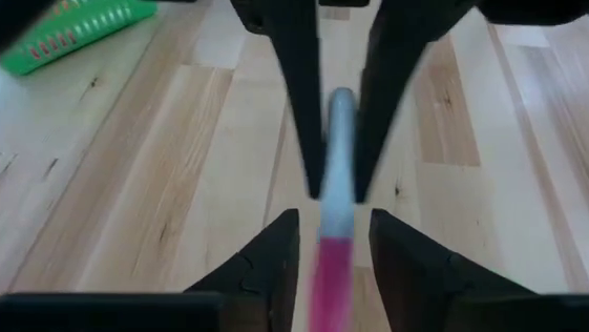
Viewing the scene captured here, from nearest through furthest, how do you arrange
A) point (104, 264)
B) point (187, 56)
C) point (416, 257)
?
1. point (416, 257)
2. point (104, 264)
3. point (187, 56)

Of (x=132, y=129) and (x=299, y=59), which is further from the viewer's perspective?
(x=132, y=129)

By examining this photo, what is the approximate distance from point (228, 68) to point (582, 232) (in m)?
0.258

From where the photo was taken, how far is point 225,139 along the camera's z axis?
0.746ft

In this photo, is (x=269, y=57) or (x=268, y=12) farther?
(x=269, y=57)

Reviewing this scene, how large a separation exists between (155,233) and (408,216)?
143mm

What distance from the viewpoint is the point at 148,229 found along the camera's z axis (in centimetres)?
19.1

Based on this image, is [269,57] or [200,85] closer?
[200,85]

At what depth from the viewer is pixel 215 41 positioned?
0.288 metres

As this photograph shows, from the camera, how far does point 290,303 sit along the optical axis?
8.4 cm

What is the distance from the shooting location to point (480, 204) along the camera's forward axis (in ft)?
0.655

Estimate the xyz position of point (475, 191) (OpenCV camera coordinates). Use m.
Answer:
(0.111, 0.016, 0.205)

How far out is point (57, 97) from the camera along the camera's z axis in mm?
249

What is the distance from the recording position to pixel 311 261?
181mm

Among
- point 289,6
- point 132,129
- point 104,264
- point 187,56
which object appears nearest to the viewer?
point 289,6

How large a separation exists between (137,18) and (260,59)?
119mm

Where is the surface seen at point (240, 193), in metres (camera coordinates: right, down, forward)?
(-0.032, 0.017, 0.204)

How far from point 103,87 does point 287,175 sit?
0.157 m

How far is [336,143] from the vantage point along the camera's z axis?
4.46 inches

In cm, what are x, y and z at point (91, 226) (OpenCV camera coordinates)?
(-11.3, 3.4, 19.2)

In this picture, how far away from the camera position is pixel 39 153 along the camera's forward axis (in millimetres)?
221

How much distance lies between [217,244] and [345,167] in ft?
0.341
